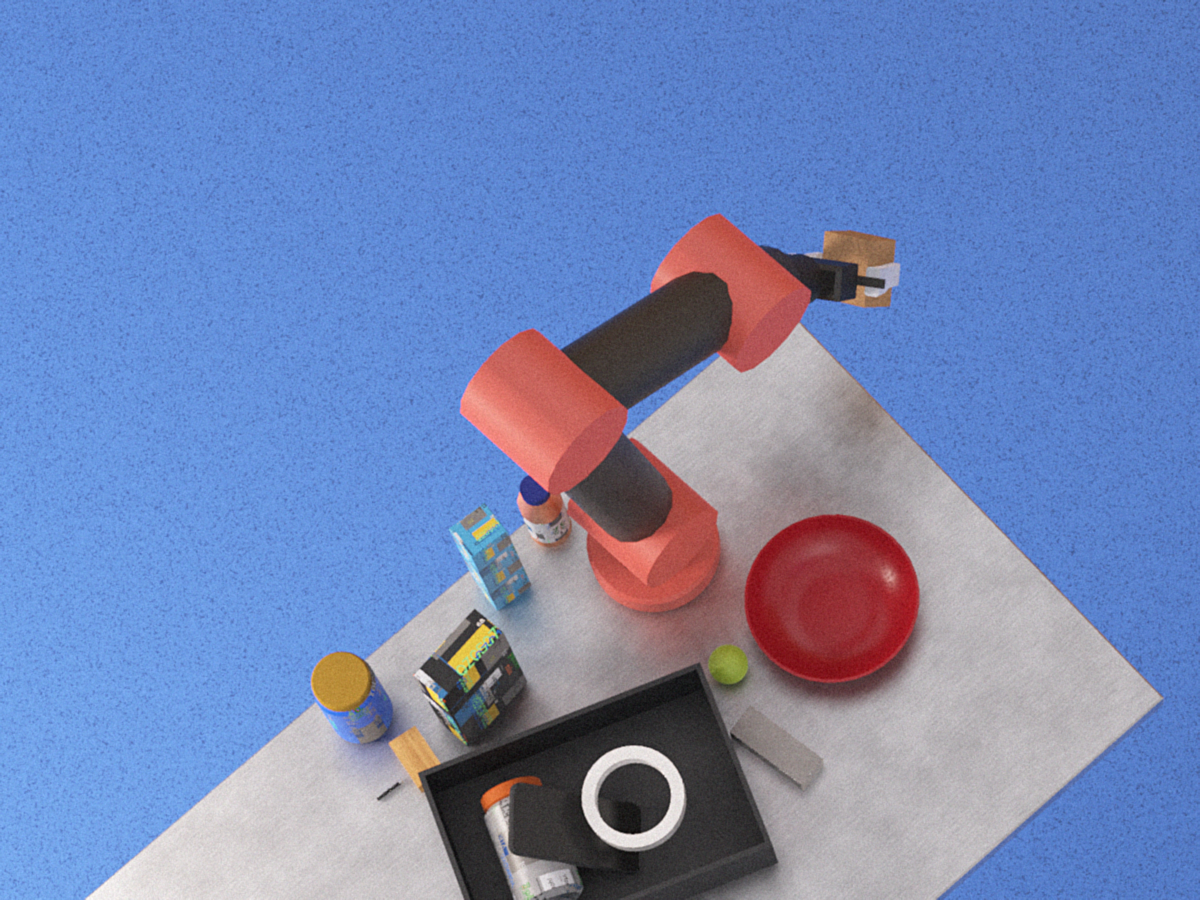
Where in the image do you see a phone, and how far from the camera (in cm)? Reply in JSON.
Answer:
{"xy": [568, 828], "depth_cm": 417.7}

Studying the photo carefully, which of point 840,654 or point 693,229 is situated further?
point 840,654

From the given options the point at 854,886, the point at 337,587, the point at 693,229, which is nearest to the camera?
the point at 693,229

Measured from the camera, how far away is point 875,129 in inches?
207.46

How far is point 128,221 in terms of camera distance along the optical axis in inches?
210.51

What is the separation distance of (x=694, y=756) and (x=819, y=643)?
0.170 metres

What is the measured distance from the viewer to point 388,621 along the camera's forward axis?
513.7cm

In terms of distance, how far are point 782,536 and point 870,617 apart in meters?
0.120

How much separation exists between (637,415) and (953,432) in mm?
385

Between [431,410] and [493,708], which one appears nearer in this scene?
[493,708]

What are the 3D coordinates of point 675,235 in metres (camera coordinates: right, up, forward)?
(0.093, 0.265, 5.255)

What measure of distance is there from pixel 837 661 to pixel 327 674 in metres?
0.511

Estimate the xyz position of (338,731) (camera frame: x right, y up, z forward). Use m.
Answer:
(-0.262, -0.282, 4.266)

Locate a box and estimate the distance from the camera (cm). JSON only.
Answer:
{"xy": [490, 556], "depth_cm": 418.2}

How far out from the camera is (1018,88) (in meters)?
5.265

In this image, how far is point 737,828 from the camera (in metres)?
4.218

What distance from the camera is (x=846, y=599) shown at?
4280mm

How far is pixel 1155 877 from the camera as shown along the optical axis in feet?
16.167

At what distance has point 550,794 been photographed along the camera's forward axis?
417.6cm
